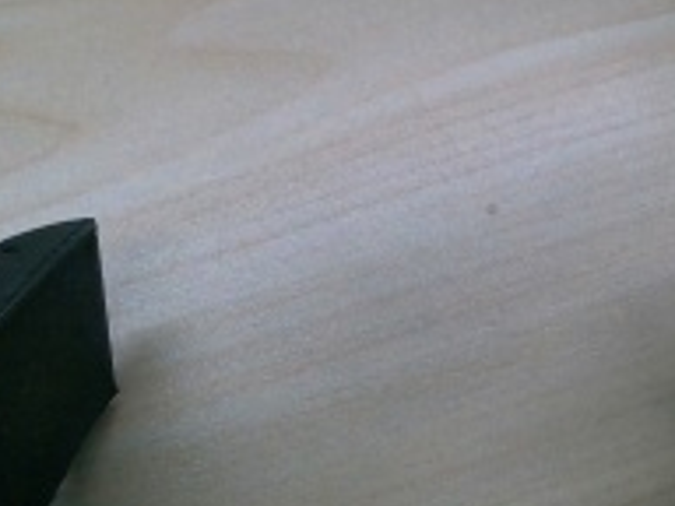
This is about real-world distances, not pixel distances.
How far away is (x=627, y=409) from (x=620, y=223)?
1.38 inches

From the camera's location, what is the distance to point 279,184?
13.9 cm

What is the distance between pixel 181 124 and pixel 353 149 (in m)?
0.033

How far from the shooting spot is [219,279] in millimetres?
130

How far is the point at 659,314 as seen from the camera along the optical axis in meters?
0.131

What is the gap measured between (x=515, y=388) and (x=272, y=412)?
3.9 centimetres

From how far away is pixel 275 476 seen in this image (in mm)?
116

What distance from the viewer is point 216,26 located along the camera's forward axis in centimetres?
15.6

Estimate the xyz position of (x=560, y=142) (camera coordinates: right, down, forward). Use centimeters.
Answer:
(4.3, -2.1, 14.6)

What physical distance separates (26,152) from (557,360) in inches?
4.02

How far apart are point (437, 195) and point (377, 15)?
0.144 ft

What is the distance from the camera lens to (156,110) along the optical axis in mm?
146

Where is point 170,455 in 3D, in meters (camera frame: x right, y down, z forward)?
(-0.025, 0.031, 0.119)

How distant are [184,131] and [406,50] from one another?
0.048 meters

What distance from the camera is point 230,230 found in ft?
0.440

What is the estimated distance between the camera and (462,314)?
13.0 centimetres

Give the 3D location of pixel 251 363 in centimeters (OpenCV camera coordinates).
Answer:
(-1.4, 1.8, 12.4)

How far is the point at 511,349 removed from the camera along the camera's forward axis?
12.7cm
